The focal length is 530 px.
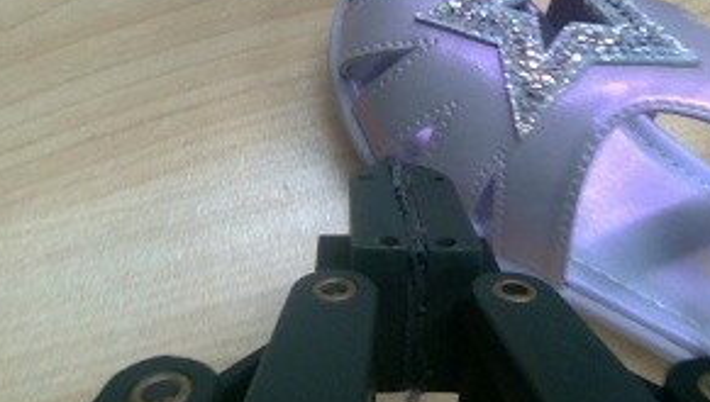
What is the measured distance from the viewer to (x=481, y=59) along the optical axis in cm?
10.2

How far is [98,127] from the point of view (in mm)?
134

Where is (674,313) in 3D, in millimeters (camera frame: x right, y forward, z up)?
(70, 113, -25)

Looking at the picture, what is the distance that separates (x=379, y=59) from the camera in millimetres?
129

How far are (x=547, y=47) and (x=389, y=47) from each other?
0.036 metres

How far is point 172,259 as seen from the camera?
4.94 inches

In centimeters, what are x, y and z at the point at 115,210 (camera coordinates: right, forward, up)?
(-5.7, 12.8, -0.2)

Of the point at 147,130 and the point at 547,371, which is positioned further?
the point at 147,130

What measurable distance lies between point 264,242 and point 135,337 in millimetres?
36

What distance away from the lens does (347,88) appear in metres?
0.135

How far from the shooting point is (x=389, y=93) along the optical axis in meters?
0.126

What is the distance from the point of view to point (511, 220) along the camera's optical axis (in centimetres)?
10.5

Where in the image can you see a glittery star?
(555,28)

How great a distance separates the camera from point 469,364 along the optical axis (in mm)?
79

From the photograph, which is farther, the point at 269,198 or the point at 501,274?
the point at 269,198

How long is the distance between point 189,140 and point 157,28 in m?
0.035

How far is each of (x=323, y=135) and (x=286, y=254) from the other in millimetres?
34

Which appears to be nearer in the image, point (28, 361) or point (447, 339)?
point (447, 339)
